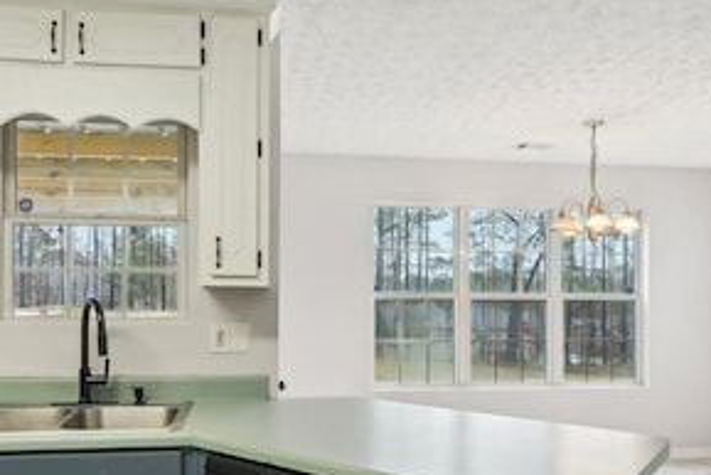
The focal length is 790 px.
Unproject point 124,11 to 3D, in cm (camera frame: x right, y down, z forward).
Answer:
(-85, -82, 296)

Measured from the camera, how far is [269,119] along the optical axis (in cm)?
305

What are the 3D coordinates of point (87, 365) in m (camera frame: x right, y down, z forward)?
(-1.01, 0.48, 2.92)

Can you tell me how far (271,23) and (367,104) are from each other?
1.52 m

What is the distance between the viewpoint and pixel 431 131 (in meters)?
5.38

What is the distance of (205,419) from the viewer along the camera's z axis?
2668 mm

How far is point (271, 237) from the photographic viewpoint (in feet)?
9.97

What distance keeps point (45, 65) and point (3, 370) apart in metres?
1.17

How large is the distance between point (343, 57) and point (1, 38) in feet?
5.03

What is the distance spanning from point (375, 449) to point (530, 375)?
469cm

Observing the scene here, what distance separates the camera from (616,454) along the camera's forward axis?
6.97ft

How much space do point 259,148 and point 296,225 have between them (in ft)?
10.7

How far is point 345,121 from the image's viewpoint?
5.10 meters

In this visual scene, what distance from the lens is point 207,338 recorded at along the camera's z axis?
10.5 feet

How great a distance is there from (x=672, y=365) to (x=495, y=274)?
1.70 m

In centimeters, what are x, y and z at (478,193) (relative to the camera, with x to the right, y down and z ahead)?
(100, -35, 656)

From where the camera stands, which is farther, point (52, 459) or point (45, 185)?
point (45, 185)

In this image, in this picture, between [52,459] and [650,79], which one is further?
[650,79]

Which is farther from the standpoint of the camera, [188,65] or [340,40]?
[340,40]

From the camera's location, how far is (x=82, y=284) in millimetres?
3202

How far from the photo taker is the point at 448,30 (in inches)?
135

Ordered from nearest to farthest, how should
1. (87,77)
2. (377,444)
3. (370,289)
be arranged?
(377,444)
(87,77)
(370,289)

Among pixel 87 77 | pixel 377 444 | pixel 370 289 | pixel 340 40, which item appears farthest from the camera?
pixel 370 289
